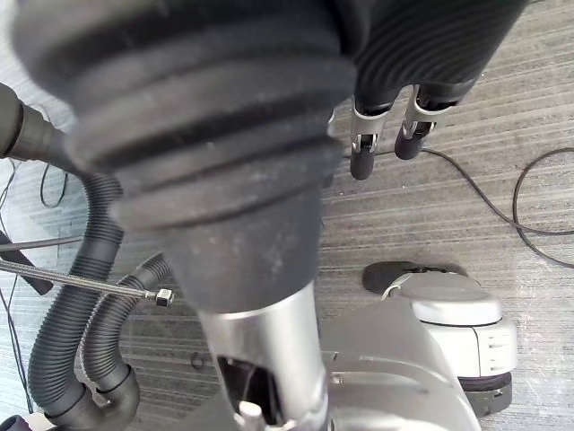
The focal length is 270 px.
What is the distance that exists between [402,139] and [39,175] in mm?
1354

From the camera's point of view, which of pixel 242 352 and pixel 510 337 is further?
pixel 510 337

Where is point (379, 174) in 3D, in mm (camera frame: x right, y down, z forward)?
(219, -113, 606)

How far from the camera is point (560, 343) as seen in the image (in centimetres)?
47.5

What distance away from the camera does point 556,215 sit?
493mm

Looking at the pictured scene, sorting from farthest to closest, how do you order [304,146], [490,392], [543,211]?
[543,211]
[490,392]
[304,146]

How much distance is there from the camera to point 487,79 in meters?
0.551

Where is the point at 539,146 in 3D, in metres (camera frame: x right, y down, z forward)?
(0.488, -0.149, 0.511)

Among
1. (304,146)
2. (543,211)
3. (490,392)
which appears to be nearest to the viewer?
(304,146)

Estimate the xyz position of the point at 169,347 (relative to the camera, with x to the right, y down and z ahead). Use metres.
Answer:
(-0.310, 0.336, 0.749)

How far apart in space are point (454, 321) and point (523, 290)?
1.416ft

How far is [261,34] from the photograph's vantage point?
0.045 m

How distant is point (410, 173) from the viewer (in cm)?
58.3

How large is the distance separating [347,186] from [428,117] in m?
0.501

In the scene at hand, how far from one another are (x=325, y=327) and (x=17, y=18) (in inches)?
6.95

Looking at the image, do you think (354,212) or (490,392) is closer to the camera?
(490,392)

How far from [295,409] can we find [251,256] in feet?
0.136

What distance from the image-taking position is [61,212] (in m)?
0.972

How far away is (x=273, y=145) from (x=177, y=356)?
32.62 inches

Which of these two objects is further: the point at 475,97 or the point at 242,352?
the point at 475,97

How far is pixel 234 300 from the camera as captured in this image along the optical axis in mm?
57

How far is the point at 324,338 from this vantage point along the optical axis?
15.3 cm

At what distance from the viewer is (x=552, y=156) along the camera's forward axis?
0.502 metres
